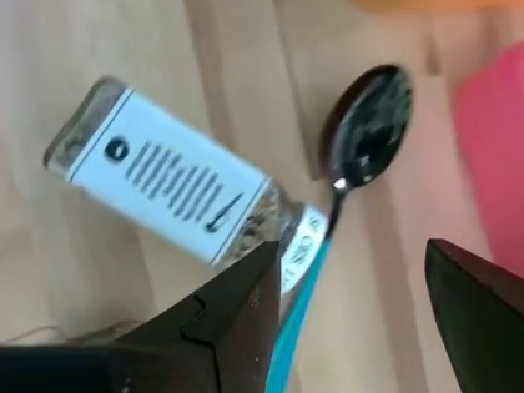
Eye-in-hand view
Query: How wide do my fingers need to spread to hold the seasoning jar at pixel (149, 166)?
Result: 4.3 centimetres
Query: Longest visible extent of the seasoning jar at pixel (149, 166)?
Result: 11.3 centimetres
